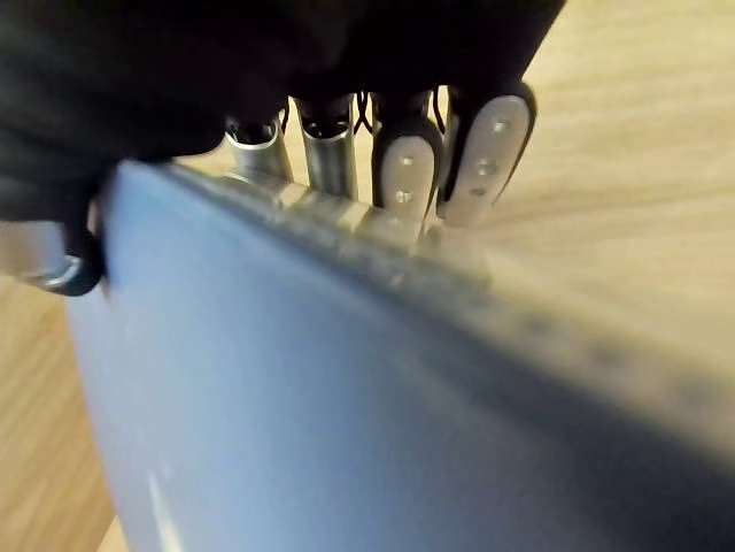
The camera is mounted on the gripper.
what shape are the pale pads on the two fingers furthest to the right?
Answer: long rounded ovals
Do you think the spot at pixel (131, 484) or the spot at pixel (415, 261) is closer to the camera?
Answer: spot at pixel (415, 261)
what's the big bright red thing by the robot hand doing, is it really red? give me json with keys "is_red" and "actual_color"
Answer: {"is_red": false, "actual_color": "blue"}
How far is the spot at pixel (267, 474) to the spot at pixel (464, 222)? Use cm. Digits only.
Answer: 8.8
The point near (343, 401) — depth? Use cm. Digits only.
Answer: 5.9
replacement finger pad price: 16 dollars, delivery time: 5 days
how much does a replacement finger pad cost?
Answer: 16 dollars
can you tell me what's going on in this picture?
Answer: a robotic hand with black and silver parts is up against the edge of a big, smooth blue object. it's close to the camera and a bit blurry, so it's hard to say exactly what it is. behind it there's a light surface with a wood grain.
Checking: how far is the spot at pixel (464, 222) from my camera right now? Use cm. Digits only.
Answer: 10.9
